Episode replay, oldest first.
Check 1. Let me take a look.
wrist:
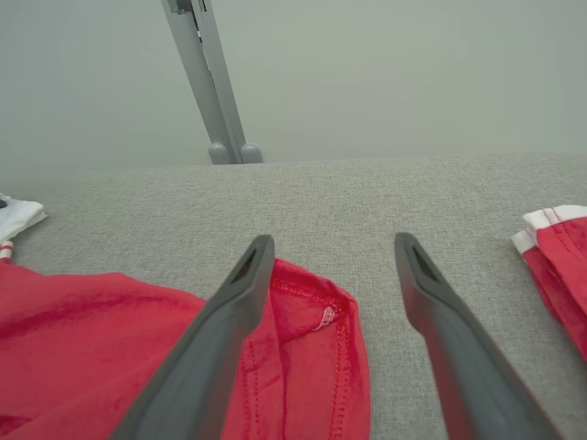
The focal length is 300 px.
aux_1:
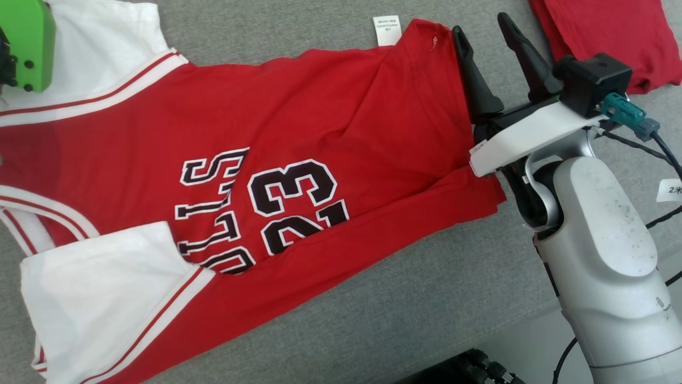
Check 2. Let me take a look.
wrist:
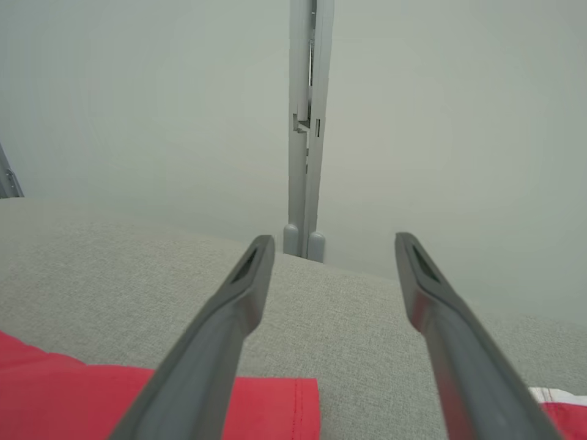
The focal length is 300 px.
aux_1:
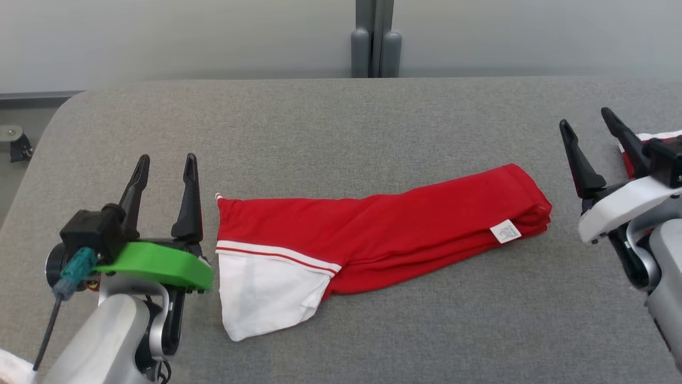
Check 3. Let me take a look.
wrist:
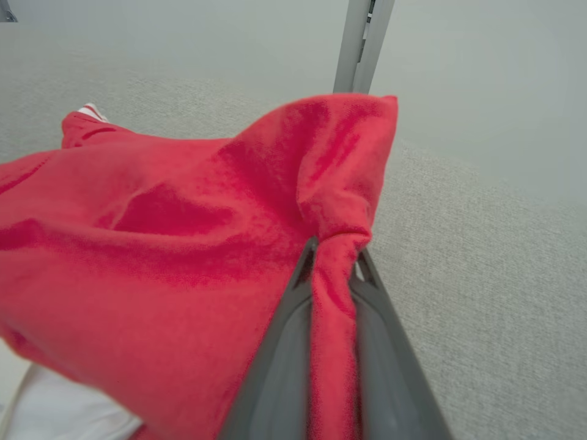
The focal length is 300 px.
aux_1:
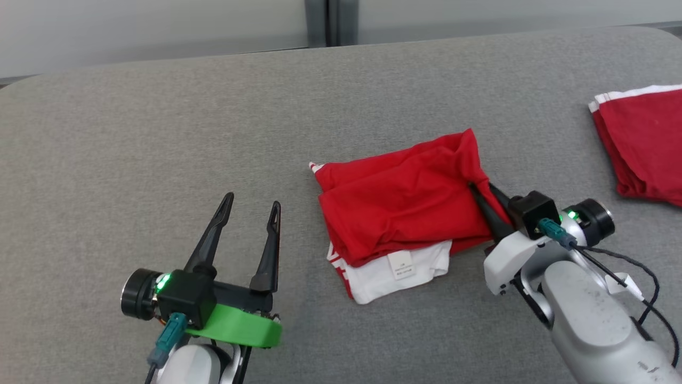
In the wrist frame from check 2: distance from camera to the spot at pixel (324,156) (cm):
63.8
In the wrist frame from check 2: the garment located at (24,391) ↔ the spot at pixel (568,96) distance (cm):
73.0
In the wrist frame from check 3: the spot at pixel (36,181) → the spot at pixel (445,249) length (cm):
24.4
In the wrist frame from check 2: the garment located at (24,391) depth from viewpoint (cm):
21.4
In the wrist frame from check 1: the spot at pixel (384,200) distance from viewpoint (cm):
24.8
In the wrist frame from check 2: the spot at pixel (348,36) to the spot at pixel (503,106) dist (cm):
29.2
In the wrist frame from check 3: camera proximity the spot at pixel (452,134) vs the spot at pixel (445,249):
spot at pixel (445,249)
